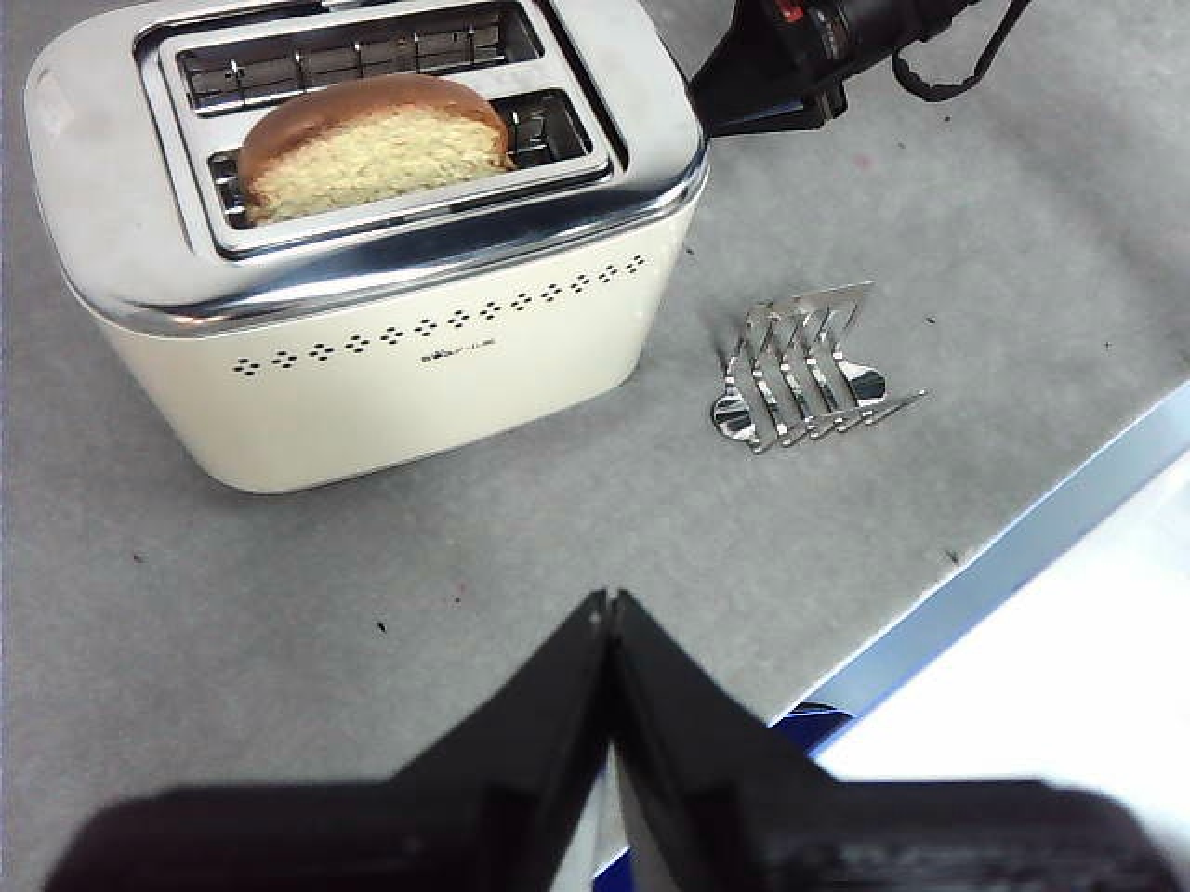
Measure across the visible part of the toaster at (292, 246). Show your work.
Real size ≈ 22.8 cm
Endpoints: (56, 246), (679, 246)
Size in the image = 679 − 56 = 623 px
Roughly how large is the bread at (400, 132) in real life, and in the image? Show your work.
Real size ≈ 9.6 cm
Endpoints: (239, 168), (495, 112)
Size in the image = √((495 − 239)² + (168 − 112)²) = 262 px
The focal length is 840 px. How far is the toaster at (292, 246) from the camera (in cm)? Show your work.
Distance from the camera = focal length × real size ÷ size in the image = 840 × 22.8 ÷ 623 = 30.7 cm
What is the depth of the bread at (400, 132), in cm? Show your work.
Distance from the camera = focal length × real size ÷ size in the image = 840 × 9.6 ÷ 262 = 30.8 cm
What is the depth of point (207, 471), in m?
0.413
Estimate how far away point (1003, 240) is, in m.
0.591
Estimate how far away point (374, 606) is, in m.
0.424
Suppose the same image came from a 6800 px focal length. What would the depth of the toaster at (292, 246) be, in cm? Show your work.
Distance from the camera = focal length × real size ÷ size in the image = 6800 × 22.8 ÷ 623 = 248.9 cm
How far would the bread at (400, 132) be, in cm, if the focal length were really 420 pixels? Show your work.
Distance from the camera = focal length × real size ÷ size in the image = 420 × 9.6 ÷ 262 = 15.4 cm
